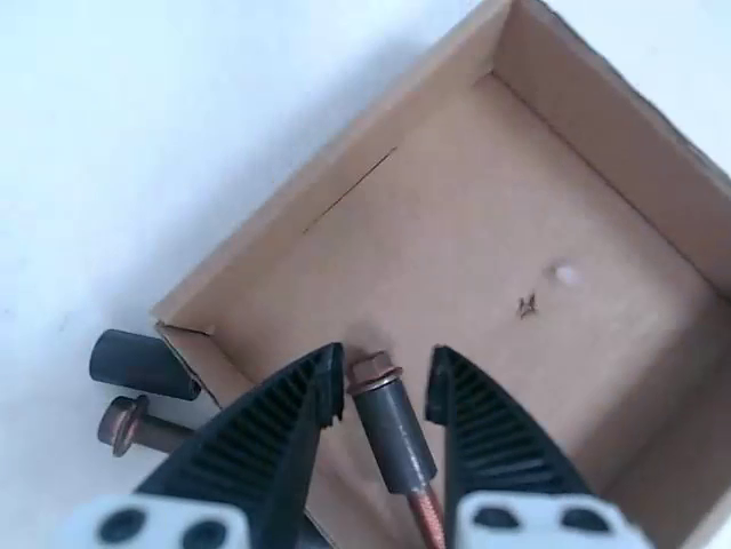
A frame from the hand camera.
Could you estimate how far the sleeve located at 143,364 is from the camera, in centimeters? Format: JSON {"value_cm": 17}
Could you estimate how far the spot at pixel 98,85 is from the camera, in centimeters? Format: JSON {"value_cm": 20}
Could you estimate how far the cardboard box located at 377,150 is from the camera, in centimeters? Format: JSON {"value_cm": 19}
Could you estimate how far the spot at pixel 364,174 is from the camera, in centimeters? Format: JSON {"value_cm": 20}
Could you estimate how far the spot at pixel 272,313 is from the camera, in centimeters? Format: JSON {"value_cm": 19}
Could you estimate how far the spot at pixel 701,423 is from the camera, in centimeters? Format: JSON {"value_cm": 19}
